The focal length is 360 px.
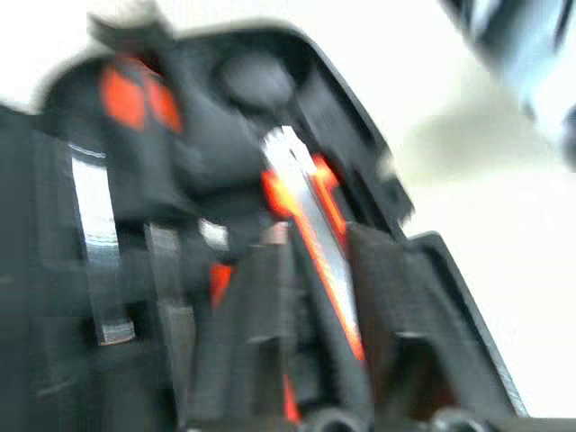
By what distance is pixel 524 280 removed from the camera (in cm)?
16.2

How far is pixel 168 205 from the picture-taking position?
6.07 inches

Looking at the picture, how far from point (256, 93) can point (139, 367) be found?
142mm

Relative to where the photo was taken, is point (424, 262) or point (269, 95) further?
point (269, 95)

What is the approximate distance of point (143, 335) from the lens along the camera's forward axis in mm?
130

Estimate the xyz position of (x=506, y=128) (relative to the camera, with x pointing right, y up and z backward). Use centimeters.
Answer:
(13.0, 5.4, -20.9)

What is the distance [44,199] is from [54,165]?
0.059 feet

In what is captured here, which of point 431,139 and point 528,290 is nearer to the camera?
point 528,290

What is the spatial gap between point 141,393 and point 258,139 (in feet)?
0.39

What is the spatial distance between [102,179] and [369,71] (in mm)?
174

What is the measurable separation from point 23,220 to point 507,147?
0.806ft

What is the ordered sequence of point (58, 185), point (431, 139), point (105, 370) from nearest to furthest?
point (105, 370) < point (58, 185) < point (431, 139)

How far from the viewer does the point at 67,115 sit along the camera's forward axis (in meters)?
0.17

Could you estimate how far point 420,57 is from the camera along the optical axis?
0.24 meters

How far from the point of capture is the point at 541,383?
0.14 metres

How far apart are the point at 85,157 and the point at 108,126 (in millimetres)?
21

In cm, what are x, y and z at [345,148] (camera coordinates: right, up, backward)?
(2.8, 3.4, -17.3)

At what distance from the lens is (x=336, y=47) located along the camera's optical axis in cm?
24.4

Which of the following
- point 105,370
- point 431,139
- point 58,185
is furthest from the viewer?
point 431,139

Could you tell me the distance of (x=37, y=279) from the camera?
135 mm

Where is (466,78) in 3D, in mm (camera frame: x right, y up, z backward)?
(117, 92, -230)

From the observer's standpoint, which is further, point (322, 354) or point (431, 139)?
point (431, 139)

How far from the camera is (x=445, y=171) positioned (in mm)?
193
